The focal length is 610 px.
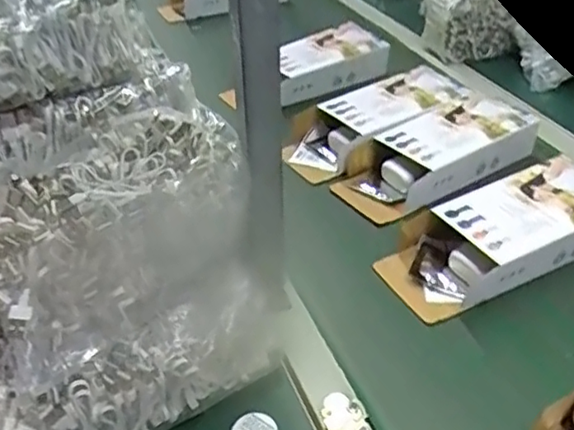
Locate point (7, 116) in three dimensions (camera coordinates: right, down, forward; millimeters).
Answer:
(-231, -81, 507)

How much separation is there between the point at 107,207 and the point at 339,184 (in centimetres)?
36.0

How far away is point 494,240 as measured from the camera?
1.878 feet

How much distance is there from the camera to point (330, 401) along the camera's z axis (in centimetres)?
48.8

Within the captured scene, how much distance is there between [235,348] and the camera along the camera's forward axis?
1.496ft

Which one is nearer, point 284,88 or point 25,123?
point 25,123

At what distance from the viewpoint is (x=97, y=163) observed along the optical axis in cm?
49.3

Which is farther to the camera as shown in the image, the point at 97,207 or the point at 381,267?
the point at 381,267

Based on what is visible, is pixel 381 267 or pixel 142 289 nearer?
pixel 142 289

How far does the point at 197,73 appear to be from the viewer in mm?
1294

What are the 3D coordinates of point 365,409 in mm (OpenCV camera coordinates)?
(63, 155, 487)

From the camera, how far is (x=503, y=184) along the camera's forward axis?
631 mm

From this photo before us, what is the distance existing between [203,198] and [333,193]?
29.4 centimetres

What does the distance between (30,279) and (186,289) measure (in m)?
0.107

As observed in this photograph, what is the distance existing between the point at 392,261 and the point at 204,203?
243 mm

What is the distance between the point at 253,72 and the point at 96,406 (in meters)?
0.259

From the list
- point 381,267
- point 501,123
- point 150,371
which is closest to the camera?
point 150,371

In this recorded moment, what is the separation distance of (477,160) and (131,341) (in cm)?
44.5

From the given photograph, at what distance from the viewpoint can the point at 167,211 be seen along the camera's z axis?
17.57 inches

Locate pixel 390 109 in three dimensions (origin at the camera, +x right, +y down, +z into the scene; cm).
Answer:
(13.1, -13.4, 77.6)

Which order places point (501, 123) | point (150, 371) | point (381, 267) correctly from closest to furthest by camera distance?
point (150, 371) < point (381, 267) < point (501, 123)

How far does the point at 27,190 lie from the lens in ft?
1.463

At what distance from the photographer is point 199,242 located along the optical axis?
0.453 meters
